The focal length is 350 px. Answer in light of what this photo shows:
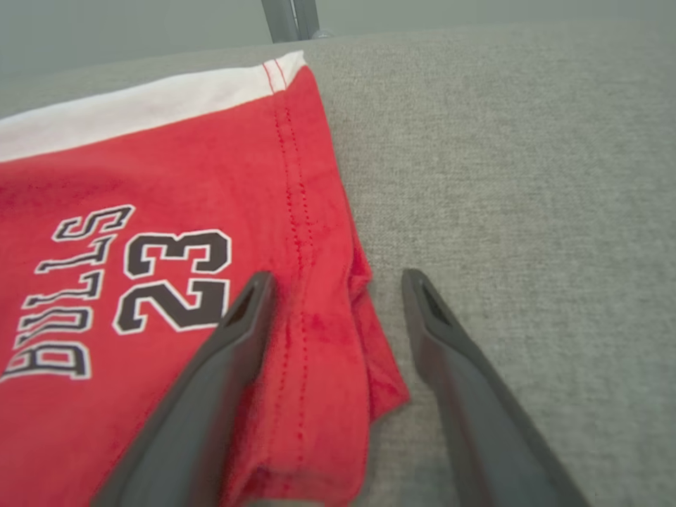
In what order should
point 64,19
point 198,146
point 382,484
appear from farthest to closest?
point 64,19, point 198,146, point 382,484

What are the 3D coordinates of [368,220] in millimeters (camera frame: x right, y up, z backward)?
(10, 10, -111)

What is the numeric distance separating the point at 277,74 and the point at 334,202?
77 mm

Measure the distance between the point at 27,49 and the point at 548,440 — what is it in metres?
0.758

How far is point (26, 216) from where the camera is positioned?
0.126m

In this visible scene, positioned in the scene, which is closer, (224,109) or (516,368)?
(516,368)

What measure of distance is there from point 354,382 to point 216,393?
30 millimetres

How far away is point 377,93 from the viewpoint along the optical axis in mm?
152

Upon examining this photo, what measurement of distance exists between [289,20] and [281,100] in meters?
0.378

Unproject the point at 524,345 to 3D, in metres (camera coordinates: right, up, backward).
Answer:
(0.045, -0.022, -0.085)

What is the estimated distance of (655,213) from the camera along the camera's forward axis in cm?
10.2

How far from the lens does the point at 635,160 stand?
0.114m

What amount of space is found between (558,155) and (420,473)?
0.350ft

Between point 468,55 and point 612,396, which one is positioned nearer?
point 612,396

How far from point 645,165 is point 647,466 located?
0.091 meters

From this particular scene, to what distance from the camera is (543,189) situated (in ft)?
0.364

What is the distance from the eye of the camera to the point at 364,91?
0.154 meters

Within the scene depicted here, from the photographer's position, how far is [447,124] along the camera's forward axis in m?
0.134

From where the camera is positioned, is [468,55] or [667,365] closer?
[667,365]

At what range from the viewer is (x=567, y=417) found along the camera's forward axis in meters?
0.076

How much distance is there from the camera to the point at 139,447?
5.8 cm

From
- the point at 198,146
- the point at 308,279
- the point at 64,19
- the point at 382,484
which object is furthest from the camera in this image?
the point at 64,19

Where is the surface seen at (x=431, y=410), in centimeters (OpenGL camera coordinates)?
(2.1, -3.5, -7.9)
